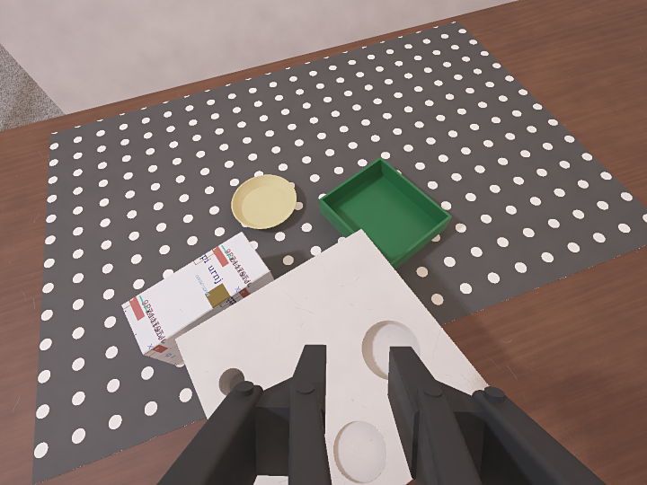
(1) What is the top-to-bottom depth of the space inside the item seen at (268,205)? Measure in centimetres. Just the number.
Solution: 0.9
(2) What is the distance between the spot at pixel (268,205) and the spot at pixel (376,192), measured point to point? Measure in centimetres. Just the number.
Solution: 12.2
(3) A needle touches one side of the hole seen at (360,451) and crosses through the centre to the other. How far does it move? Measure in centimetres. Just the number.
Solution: 3.2
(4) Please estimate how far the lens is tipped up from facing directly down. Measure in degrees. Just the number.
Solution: 28
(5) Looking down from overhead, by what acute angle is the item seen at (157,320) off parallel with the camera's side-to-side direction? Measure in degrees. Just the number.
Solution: 36
